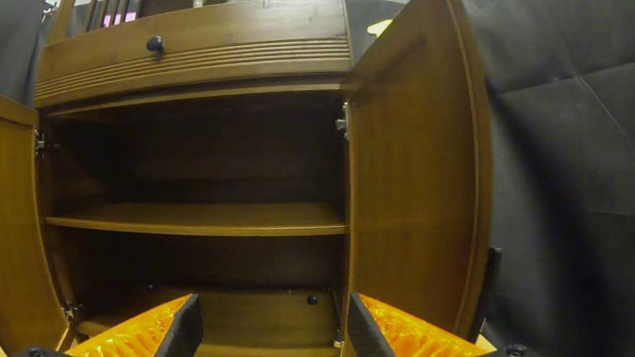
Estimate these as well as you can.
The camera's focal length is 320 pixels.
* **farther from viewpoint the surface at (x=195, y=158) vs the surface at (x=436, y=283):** The surface at (x=195, y=158).
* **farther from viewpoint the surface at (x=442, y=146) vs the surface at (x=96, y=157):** The surface at (x=96, y=157).
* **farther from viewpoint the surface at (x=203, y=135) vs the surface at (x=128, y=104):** The surface at (x=203, y=135).
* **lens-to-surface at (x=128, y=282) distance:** 64.8 centimeters.
